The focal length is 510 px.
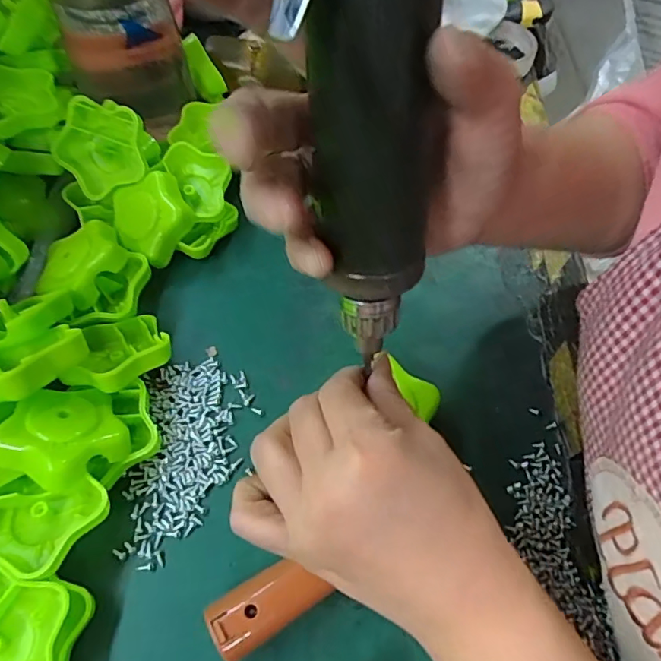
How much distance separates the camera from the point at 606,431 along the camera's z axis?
22.6cm

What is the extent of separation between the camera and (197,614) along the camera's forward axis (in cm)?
27.6

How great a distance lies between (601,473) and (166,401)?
24.9 cm

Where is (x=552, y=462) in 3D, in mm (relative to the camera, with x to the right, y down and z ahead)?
(139, 82, 320)

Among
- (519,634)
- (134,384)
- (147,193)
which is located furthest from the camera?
(147,193)

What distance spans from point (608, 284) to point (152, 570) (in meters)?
0.276

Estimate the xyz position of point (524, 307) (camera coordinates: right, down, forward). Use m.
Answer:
(0.145, -0.017, 0.383)

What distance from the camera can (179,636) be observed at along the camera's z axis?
27.1 cm

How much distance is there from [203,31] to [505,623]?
1.925ft

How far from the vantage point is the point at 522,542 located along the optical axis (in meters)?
0.296

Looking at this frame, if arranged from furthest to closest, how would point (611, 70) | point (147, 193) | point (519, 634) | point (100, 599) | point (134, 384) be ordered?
1. point (611, 70)
2. point (147, 193)
3. point (134, 384)
4. point (100, 599)
5. point (519, 634)

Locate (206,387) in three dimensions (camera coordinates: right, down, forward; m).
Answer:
(-0.082, 0.038, 0.338)

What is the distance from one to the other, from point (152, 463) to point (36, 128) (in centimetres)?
24.6

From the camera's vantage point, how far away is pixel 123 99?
0.500m

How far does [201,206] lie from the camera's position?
0.398 meters

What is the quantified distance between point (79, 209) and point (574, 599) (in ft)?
1.353

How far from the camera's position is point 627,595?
8.31 inches

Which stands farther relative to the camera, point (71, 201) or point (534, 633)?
point (71, 201)

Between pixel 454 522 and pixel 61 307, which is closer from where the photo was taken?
pixel 454 522

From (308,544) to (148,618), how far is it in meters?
0.139

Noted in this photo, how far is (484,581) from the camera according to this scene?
185 millimetres

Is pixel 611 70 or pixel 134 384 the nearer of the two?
pixel 134 384

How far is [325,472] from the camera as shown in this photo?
190 mm
